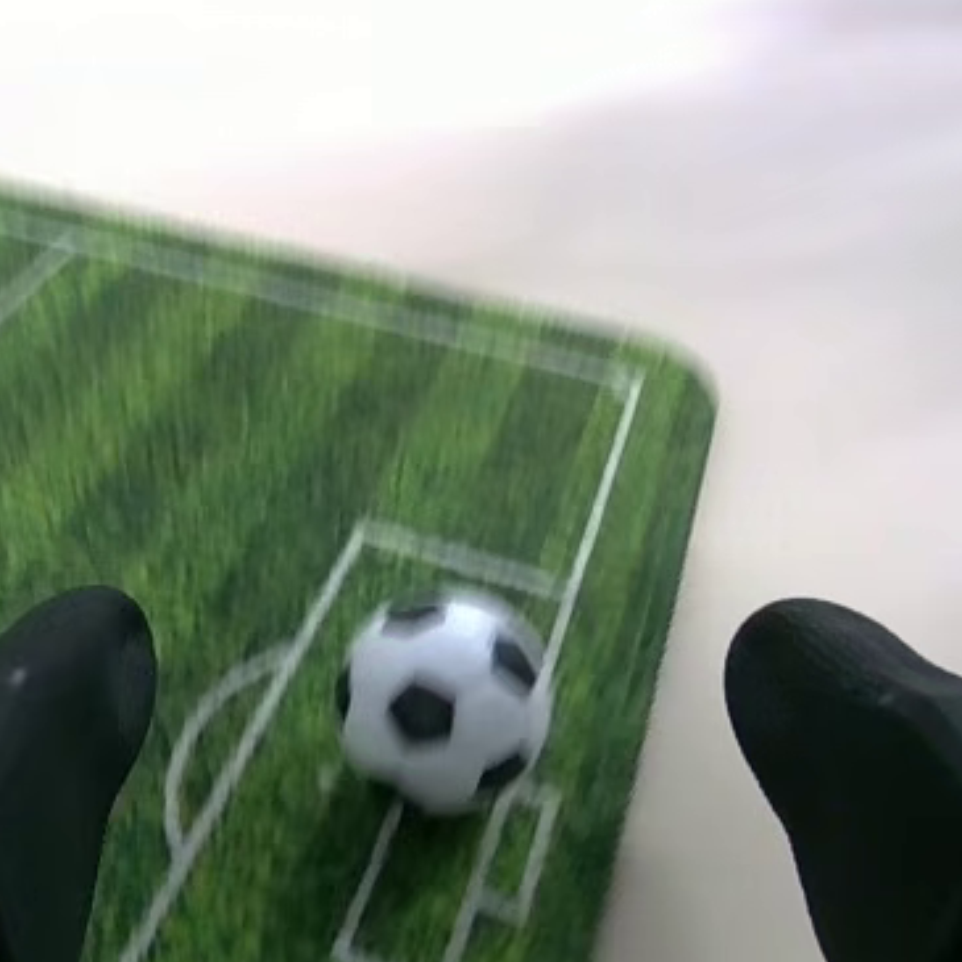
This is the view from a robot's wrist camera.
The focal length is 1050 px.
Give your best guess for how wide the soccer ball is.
0.9 inches
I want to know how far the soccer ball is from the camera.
4.5 inches
